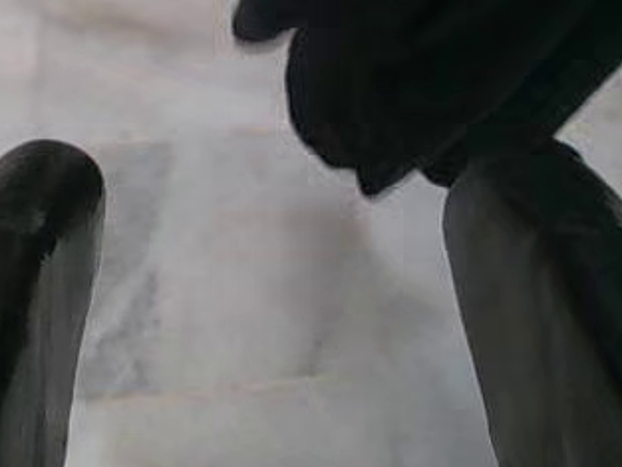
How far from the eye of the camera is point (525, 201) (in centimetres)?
8.4

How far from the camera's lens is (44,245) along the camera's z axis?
7.2 centimetres

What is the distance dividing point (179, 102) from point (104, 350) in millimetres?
256

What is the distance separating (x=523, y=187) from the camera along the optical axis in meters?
0.086

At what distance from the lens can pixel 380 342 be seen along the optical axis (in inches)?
29.31

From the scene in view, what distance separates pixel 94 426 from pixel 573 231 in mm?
692

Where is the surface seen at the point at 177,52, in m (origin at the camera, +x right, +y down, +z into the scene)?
(-0.138, -0.187, 0.807)

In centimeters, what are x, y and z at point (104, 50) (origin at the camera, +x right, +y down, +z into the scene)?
(-21.6, -19.0, 80.2)

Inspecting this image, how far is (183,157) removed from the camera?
77.9cm

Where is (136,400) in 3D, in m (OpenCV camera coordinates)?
(-0.158, 0.150, 0.720)

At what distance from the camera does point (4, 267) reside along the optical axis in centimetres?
6.6

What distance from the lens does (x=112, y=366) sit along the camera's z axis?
2.381 ft

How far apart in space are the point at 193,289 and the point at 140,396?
0.354 ft

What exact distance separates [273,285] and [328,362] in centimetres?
8.6

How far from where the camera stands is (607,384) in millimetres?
67

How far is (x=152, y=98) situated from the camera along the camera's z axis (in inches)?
31.21
